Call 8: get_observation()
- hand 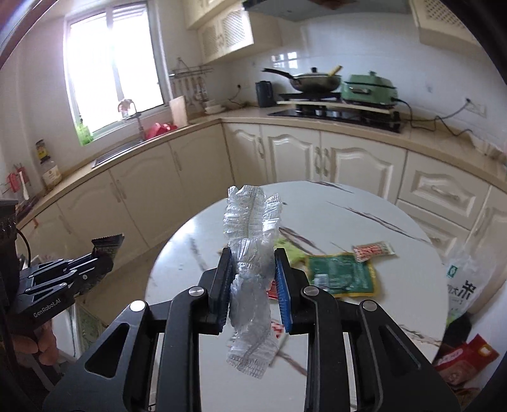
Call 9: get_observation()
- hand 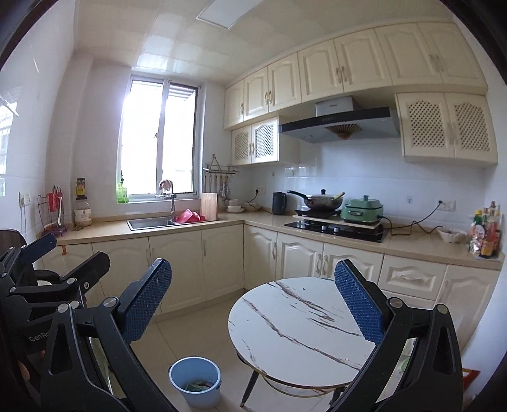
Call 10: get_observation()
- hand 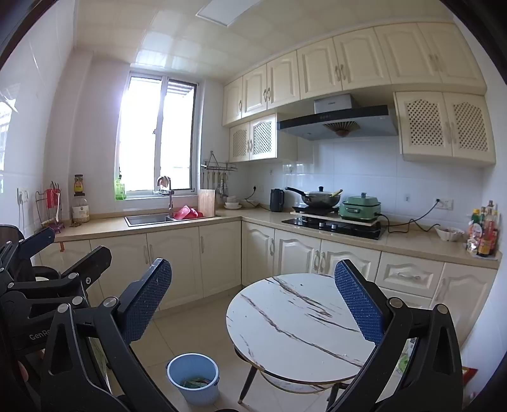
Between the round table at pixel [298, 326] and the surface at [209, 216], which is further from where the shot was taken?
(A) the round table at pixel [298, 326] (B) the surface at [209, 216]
(B) the surface at [209, 216]

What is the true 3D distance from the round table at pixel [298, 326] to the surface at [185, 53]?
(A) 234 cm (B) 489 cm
(A) 234 cm

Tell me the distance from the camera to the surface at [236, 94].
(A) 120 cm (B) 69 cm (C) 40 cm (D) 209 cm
(D) 209 cm

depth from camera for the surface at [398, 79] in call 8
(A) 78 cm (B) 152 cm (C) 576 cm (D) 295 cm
(A) 78 cm

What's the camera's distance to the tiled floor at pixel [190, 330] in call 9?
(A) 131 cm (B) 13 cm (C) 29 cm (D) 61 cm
(A) 131 cm

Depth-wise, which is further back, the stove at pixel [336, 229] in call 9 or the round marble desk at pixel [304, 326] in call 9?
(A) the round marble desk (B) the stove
(B) the stove

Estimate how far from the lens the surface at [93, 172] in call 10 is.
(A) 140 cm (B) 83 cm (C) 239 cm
(A) 140 cm

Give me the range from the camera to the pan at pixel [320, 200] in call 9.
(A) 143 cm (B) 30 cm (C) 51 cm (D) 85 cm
(A) 143 cm

